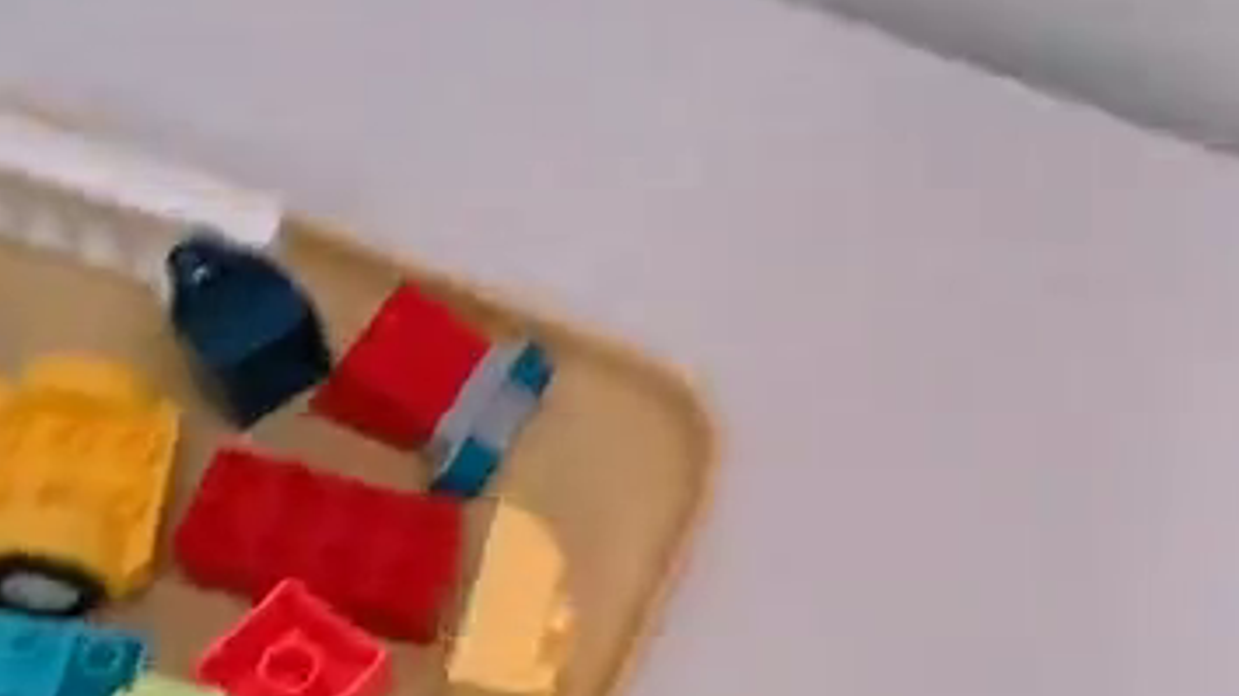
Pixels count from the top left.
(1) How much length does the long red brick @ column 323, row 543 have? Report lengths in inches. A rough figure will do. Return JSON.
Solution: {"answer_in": 3}
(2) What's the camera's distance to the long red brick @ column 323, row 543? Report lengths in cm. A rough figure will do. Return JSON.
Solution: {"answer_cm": 33}
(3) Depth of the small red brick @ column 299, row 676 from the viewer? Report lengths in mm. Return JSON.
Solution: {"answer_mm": 319}
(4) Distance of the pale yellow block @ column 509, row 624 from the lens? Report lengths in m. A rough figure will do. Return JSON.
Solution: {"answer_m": 0.32}
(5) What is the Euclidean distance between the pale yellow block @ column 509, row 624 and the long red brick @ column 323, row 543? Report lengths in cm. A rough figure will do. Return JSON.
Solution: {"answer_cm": 5}
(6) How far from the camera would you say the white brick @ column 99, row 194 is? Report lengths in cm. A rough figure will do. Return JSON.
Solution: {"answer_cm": 35}
